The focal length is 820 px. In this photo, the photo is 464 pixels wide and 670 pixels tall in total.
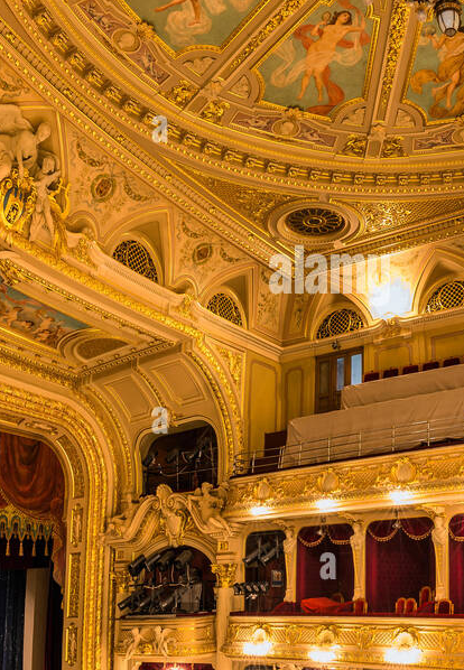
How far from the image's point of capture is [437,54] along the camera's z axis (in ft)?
49.9

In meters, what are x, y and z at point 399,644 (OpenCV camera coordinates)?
(3.28, 6.01, 15.64)

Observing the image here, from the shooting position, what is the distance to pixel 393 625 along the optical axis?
15.9m

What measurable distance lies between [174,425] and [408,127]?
31.7ft

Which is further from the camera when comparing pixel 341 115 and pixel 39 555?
pixel 39 555

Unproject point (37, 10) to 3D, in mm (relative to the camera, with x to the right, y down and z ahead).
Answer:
(-3122, -5315, 13807)

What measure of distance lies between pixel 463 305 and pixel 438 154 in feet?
12.3

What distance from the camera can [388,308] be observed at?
2009 cm

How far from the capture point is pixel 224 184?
1807 cm

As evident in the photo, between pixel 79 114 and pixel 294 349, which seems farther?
pixel 294 349

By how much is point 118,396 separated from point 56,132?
804 centimetres

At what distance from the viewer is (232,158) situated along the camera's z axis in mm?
17464

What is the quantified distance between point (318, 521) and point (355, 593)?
1.79 m

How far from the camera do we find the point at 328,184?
1803 centimetres

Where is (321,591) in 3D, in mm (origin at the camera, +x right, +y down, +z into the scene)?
(2113, 5940, 18919)

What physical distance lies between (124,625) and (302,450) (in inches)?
245

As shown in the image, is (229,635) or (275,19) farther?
(229,635)

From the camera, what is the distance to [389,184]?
18.0 m

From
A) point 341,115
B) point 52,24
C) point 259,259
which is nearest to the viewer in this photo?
point 52,24

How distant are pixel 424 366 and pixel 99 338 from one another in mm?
7570

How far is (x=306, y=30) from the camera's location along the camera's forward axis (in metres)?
15.1

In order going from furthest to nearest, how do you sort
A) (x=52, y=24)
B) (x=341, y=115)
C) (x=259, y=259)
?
(x=259, y=259) → (x=341, y=115) → (x=52, y=24)

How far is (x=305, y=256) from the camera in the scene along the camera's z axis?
67.7 ft
